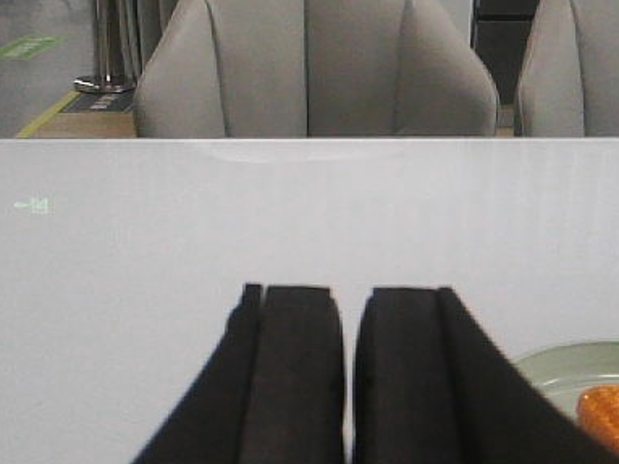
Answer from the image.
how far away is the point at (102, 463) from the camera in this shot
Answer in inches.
16.0 inches.
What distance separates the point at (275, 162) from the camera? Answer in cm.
80.7 centimetres.
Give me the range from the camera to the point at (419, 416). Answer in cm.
8.7 centimetres.
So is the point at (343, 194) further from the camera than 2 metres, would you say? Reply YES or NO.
NO.
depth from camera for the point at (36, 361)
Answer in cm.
49.0 centimetres.
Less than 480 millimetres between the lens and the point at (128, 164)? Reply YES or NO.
NO.
